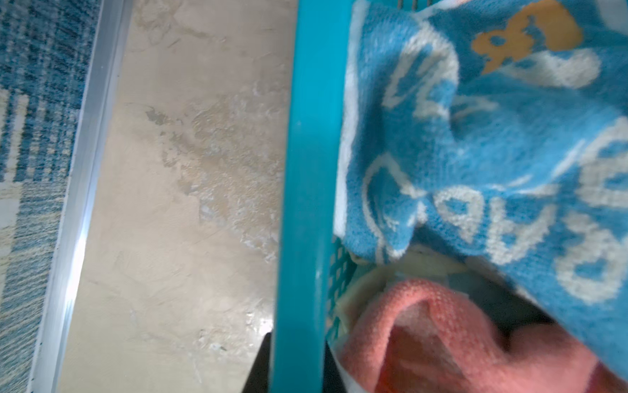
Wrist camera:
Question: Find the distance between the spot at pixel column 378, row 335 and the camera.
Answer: around 9.7 cm

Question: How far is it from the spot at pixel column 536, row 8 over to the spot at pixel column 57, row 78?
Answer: around 34.9 cm

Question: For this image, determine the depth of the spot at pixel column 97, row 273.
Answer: around 18.1 cm

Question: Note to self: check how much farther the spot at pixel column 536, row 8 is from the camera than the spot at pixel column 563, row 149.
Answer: around 5.0 cm

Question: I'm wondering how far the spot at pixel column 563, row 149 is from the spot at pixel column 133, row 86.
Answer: around 23.8 cm

